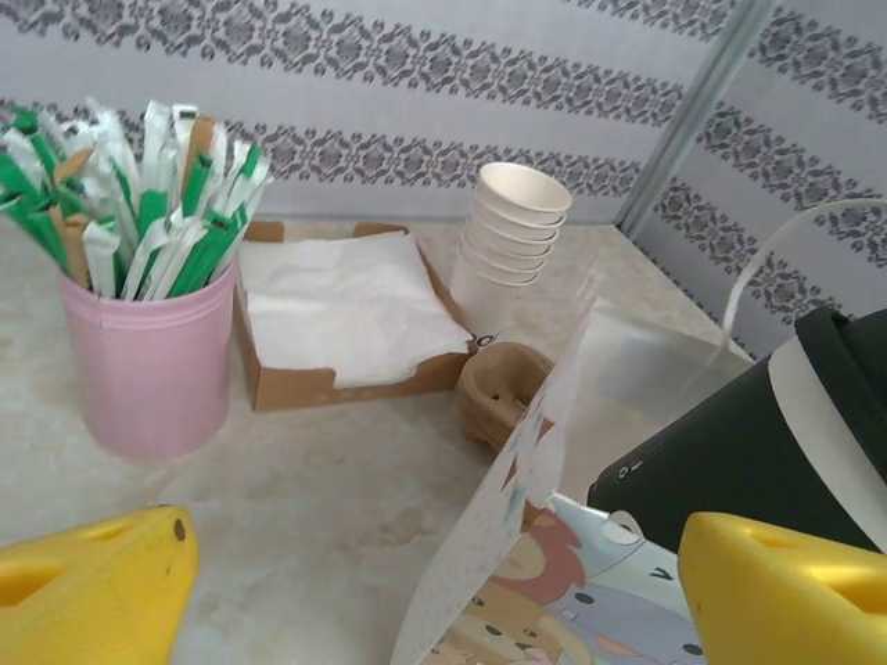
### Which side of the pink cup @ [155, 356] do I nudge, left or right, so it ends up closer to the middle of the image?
Left.

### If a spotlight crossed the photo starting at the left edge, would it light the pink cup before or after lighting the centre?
Before.

